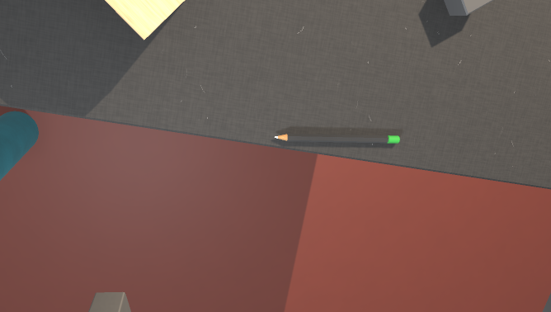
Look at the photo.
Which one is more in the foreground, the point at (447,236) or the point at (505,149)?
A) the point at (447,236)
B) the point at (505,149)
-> B)
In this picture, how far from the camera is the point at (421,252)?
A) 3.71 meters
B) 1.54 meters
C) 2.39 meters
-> B)
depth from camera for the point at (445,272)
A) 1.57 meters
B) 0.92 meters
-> A)
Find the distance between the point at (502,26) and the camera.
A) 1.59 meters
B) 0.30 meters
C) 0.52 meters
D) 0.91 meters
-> C)
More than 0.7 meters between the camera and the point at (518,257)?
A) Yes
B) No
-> A)
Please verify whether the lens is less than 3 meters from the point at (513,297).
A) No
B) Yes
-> B)
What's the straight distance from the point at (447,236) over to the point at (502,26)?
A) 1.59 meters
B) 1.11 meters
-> B)
